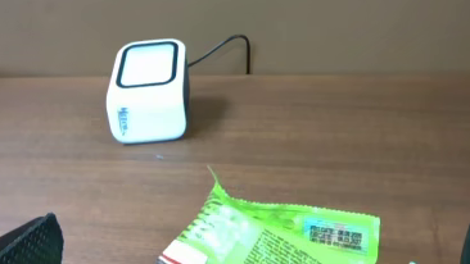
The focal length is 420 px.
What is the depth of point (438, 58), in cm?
59.1
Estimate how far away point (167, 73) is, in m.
0.50
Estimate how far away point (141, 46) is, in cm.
54.1
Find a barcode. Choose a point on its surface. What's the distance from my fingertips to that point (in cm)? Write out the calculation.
Where the fingertips would meet: pixel (260, 238), depth ≈ 9.5 cm
Barcode: pixel (340, 239), depth ≈ 24.9 cm
Forward = object depth - fingertip depth = 24.9 - 9.5 = 15.4 cm
Right of the fingertips ≈ 4.8 cm
Down from the fingertips ≈ 5.7 cm
Straight-line distance = √(forward² + right² + down²) = √(15.4² + 4.8² + 5.7²) = 17.1 cm
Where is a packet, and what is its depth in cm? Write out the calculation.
Pixel: (263, 259)
Opposite edges: (166, 248), (376, 248)
Apparent size = 376 - 166 = 210 px
Actual size ≈ 13.2 cm
Distance from the camera = focal length · actual size / apparent size = 420 · 13.2 / 210 = 26.4 cm
